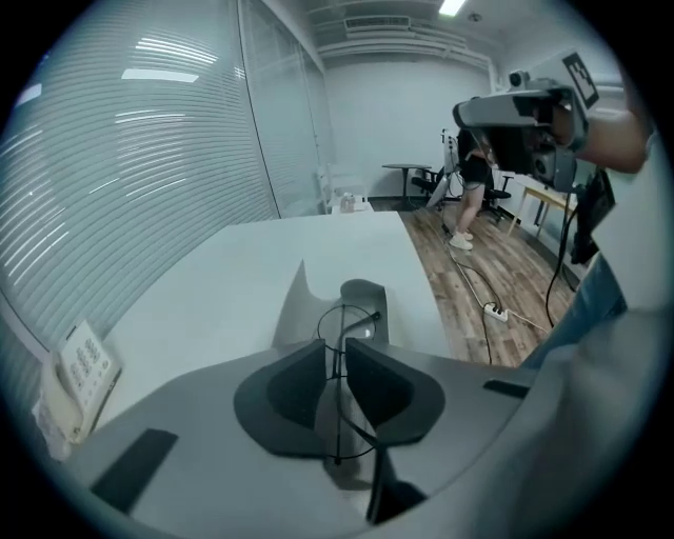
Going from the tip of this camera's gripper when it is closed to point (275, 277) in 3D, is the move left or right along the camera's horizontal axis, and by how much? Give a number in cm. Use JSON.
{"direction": "left", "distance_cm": 10.0}

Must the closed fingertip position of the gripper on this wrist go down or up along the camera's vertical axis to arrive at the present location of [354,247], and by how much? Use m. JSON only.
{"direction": "up", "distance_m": 0.086}

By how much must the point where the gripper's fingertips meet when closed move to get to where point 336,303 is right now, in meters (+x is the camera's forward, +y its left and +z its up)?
(0.065, 0.007, 0.012)

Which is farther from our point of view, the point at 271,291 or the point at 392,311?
the point at 271,291

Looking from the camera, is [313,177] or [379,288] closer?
[379,288]

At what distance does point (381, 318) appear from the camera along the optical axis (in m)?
0.146

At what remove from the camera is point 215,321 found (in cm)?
17.1

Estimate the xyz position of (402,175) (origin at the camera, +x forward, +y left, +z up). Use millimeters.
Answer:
(2652, -1274, 1745)

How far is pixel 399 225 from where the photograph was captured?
32.6cm

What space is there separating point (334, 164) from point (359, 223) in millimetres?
1407

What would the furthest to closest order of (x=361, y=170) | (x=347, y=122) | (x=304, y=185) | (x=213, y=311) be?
(x=347, y=122)
(x=361, y=170)
(x=304, y=185)
(x=213, y=311)

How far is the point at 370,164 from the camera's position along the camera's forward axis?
2578 mm

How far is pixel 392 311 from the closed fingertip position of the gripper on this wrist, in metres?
0.073

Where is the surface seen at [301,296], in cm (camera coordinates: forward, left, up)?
(16.0, 3.5, -3.1)

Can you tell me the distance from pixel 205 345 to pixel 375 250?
0.275m

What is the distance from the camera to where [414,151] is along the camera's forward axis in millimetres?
2369

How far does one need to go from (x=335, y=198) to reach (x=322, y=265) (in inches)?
61.96

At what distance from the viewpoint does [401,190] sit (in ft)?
9.279

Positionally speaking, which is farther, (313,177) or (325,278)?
(313,177)

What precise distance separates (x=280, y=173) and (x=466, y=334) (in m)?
1.586

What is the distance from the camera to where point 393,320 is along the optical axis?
15.1 centimetres

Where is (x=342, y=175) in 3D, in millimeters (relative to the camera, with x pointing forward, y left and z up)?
(1452, -68, 911)

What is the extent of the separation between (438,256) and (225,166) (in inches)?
71.20

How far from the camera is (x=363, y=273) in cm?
21.5

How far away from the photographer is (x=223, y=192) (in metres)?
0.511

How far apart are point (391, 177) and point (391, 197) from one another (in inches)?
15.49

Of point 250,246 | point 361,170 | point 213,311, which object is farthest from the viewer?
point 361,170
